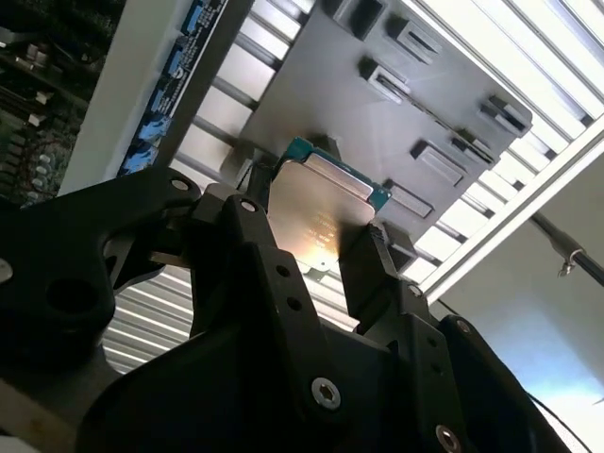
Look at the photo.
Looking at this photo, is pixel (305, 82) or pixel (138, 132) farther from where the picture was taken? Reply in plain English.
Looks like pixel (305, 82).
Let me know the depth of pixel (31, 68). Reply in plain English.
That's 22 cm.
Tell me the distance between the camera and pixel (214, 47). Reply in plain English.
I'd say 28 cm.
Straight-line distance, pixel (520, 86) to pixel (305, 82)? Reply in plain English.
Approximately 19 cm.
